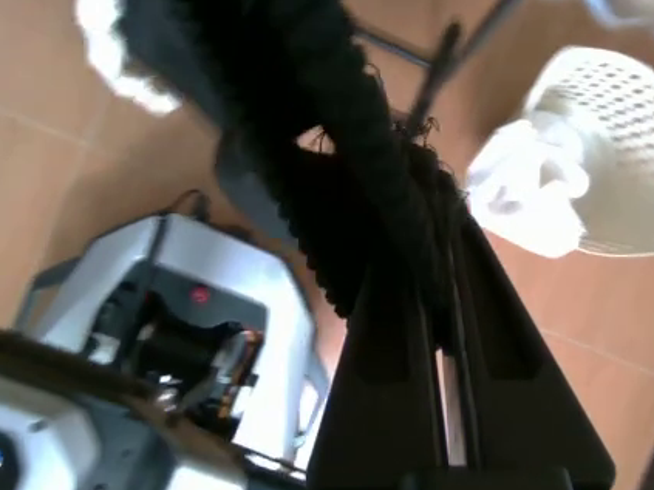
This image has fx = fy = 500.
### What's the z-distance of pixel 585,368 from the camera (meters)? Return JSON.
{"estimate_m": 1.28}

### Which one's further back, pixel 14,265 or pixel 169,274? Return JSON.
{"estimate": "pixel 14,265"}

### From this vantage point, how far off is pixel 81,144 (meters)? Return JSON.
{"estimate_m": 1.24}

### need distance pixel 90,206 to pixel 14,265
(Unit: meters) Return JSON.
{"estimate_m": 0.21}

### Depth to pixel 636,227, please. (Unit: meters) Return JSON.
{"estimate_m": 1.01}

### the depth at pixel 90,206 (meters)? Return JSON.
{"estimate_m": 1.24}

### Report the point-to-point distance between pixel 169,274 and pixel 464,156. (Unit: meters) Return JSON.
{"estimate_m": 0.74}

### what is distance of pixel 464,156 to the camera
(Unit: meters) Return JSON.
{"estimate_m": 1.25}

